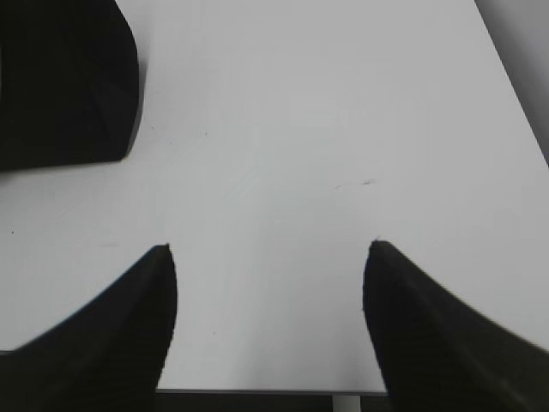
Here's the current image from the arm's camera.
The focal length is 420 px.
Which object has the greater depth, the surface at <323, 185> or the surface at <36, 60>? The surface at <323, 185>.
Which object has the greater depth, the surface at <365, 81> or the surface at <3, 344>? The surface at <365, 81>.
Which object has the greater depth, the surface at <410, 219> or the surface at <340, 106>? The surface at <340, 106>.
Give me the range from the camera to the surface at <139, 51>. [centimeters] Approximately 47.6 centimetres.
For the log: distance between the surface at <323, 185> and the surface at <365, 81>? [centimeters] Approximately 13.9 centimetres.
